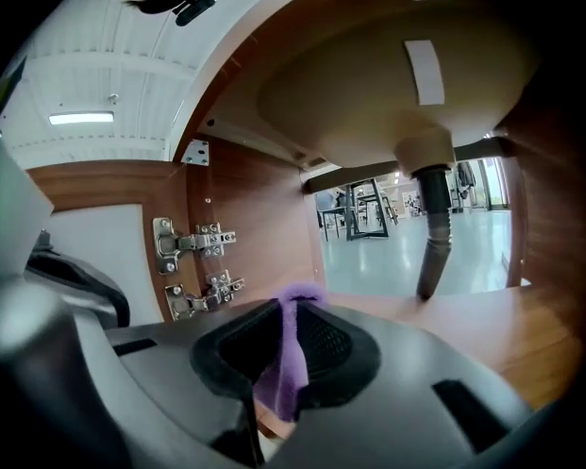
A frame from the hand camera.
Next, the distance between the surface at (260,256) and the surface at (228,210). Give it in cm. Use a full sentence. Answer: The direct distance between the surface at (260,256) and the surface at (228,210) works out to 10.1 centimeters.
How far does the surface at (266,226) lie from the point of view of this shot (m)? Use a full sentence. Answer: Seen from the camera, the surface at (266,226) lies at a depth of 0.280 meters.
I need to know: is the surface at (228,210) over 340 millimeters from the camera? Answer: No
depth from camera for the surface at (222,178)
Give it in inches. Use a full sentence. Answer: Relative to the camera, the surface at (222,178) sits at a depth of 8.3 inches.
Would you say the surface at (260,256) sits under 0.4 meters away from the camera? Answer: Yes
